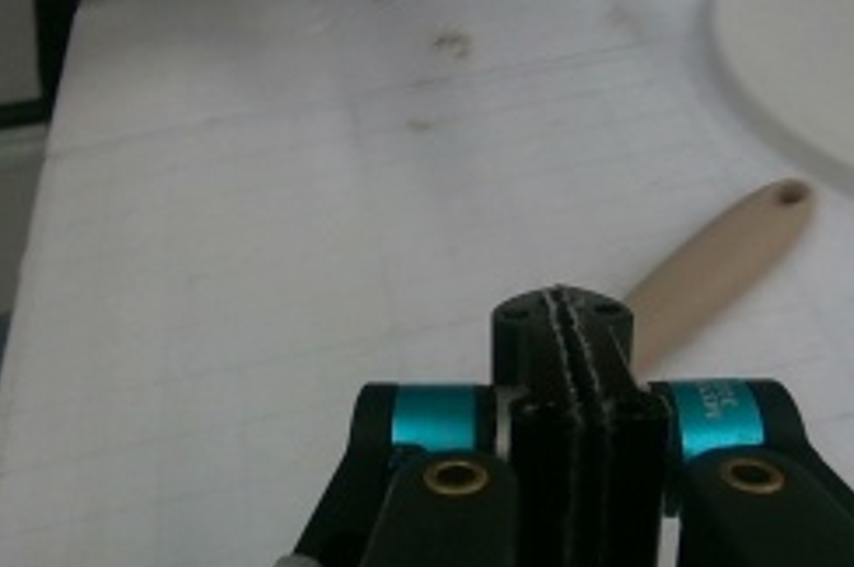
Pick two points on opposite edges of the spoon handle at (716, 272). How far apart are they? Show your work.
True size ≈ 2.2 cm
Edge pixels: (690, 242), (738, 298)
Size in pixels = √((738 - 690)² + (298 - 242)²) = 74 px
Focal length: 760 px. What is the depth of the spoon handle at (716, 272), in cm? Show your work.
Distance from the camera = focal length · true size / size in pixels = 760 · 2.2 / 74 = 22.6 cm
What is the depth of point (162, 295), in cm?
25.1
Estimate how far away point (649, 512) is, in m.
0.075
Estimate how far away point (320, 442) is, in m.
0.212
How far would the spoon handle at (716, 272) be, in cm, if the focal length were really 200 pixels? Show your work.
Distance from the camera = focal length · true size / size in pixels = 200 · 2.2 / 74 = 5.9 cm
